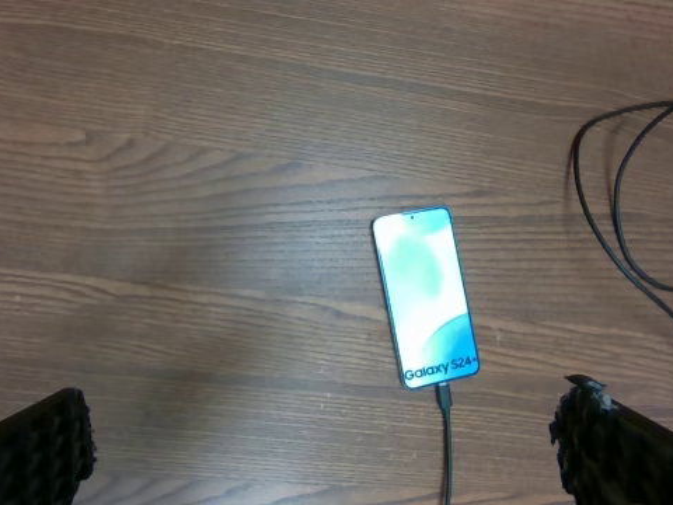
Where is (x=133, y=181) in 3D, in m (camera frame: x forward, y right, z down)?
(0.379, -0.173, -0.060)

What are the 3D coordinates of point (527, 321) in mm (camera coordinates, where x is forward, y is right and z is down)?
(448, 183, 67)

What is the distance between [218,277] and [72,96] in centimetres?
19.7

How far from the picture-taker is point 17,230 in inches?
14.09

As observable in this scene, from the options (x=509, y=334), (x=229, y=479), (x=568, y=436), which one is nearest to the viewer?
(x=568, y=436)

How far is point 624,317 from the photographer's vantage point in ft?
1.541

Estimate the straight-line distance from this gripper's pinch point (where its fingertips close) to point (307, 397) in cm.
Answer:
32.0

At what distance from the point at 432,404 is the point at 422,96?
28.9 cm

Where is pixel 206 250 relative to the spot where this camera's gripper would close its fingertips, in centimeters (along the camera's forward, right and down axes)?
(29.4, -10.6, -3.6)

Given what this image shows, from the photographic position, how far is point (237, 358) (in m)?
0.390

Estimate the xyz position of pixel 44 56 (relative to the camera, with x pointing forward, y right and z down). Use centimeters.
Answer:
(36.9, -24.7, -16.6)

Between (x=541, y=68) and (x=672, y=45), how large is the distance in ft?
0.513

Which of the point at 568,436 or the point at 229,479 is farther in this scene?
the point at 229,479

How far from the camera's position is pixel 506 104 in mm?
455

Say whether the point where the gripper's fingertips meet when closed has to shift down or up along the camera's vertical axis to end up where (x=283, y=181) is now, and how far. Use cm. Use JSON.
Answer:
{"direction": "up", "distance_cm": 9.7}

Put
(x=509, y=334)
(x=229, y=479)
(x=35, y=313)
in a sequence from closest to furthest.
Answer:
(x=35, y=313) → (x=229, y=479) → (x=509, y=334)

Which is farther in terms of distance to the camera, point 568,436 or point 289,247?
point 289,247

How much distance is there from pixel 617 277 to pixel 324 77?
0.350 metres

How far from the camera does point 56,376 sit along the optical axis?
1.178 ft

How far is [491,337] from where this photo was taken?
1.441 ft

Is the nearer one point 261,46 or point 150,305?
point 150,305

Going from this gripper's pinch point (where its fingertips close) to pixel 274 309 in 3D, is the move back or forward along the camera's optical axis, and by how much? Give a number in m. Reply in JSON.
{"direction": "forward", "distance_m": 0.303}

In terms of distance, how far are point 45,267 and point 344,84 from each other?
0.998ft

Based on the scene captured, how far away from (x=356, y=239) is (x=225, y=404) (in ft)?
0.607

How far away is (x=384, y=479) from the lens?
1.350ft

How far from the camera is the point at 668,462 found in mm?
71

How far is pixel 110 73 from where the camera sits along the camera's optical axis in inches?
14.94
